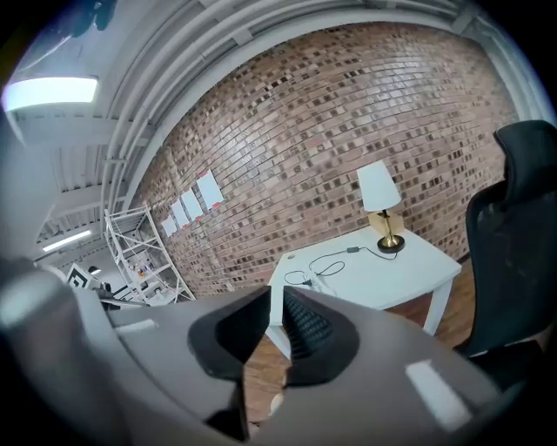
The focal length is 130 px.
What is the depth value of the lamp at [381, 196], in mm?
approximately 418 mm
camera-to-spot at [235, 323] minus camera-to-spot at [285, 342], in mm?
approximately -449 mm
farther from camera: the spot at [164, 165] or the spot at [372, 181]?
the spot at [164, 165]
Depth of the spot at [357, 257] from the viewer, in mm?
approximately 562 mm
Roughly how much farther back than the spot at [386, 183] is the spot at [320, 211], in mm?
approximately 457 mm
